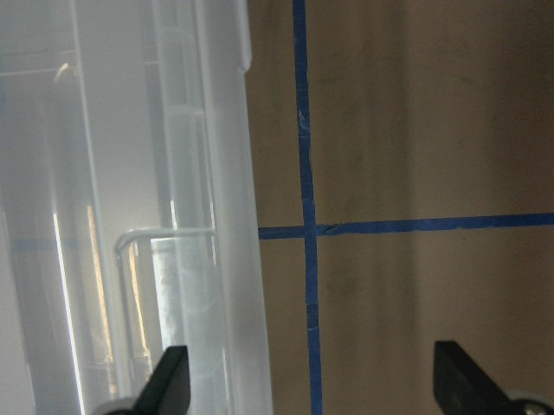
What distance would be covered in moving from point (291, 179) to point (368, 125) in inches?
2.92

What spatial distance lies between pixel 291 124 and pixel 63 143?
176 mm

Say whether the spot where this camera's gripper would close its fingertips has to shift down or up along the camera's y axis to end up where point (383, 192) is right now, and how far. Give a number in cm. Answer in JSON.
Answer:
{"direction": "up", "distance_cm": 7.0}

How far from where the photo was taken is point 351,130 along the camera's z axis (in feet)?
1.048

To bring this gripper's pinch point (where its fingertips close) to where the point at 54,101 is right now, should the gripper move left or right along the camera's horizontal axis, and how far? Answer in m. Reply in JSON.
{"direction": "left", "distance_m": 0.181}

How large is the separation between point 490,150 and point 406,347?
0.177m

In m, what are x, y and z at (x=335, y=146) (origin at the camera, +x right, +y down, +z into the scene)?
(0.045, -0.049, 0.321)

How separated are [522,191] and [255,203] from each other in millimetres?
215

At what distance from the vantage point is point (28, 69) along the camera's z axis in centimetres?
30.1

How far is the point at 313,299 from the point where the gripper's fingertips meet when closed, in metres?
0.180

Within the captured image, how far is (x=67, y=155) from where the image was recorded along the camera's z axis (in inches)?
12.15

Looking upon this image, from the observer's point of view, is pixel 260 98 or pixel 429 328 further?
pixel 429 328

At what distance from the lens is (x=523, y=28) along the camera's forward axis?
12.12 inches

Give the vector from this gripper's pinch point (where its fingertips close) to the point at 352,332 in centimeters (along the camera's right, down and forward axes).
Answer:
(5.1, 4.8, 18.1)

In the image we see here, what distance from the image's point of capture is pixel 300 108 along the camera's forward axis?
0.318 m

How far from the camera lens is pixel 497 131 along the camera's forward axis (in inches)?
12.52

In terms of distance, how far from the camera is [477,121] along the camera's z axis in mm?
317

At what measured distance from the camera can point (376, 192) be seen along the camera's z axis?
0.326m

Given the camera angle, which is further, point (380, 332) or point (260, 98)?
point (380, 332)

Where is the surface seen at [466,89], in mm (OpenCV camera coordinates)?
(146, -92, 314)

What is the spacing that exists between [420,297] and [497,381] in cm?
10.3

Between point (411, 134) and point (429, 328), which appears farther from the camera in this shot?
point (429, 328)

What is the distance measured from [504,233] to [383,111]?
0.462 feet

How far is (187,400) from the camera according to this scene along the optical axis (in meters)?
0.143

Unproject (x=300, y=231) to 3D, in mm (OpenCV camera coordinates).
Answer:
(18, 20, 331)
